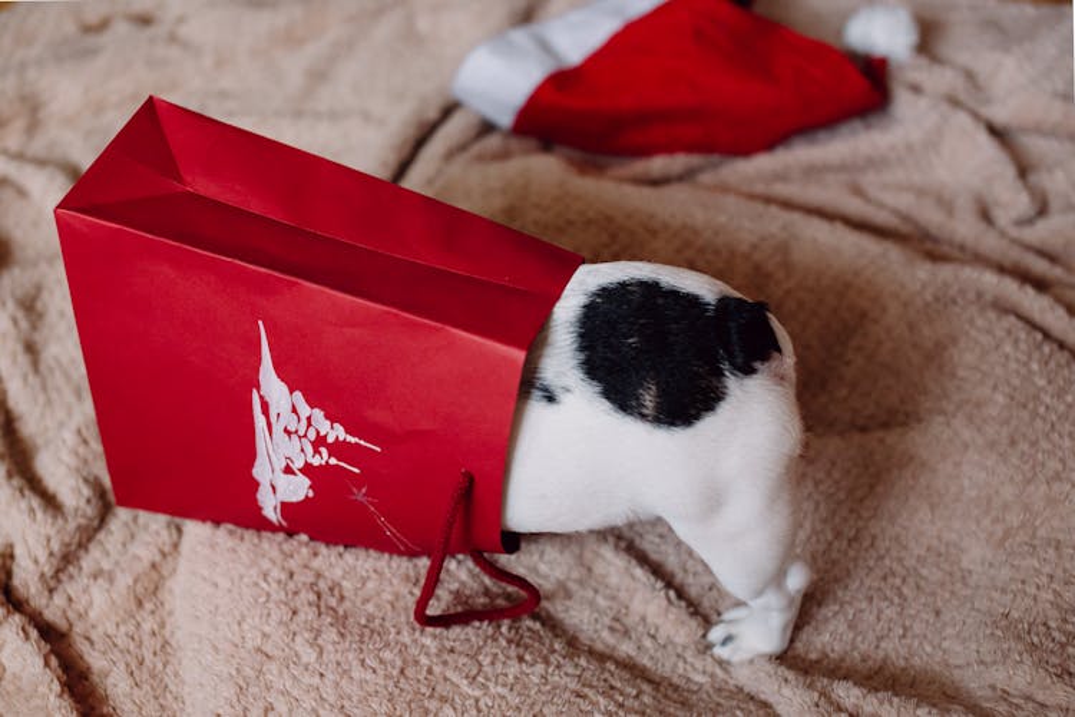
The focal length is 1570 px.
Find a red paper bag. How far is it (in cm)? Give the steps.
Position in the image: (301, 339)
Edge pixels: (65, 197), (503, 463)
Size in pixels = sqrt((503 - 65)^2 + (463 - 197)^2) = 512 px
True size ≈ 30.7 cm
Depth = focal length * true size / size in pixels = 1570 * 30.7 / 512 = 94.1 cm
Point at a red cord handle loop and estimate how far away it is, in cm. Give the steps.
Position in the image: (480, 564)
Edge pixels: (452, 492), (485, 620)
Size in pixels = sqrt((485 - 452)^2 + (620 - 492)^2) = 132 px
True size ≈ 8.5 cm
Depth = focal length * true size / size in pixels = 1570 * 8.5 / 132 = 101.1 cm
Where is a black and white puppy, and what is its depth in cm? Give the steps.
Position in the image: (667, 432)
Edge pixels: (575, 274), (787, 641)
Size in pixels = sqrt((787 - 575)^2 + (641 - 274)^2) = 424 px
True size ≈ 24.7 cm
Depth = focal length * true size / size in pixels = 1570 * 24.7 / 424 = 91.5 cm
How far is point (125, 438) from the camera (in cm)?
102.1
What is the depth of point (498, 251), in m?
0.943
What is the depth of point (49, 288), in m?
1.239
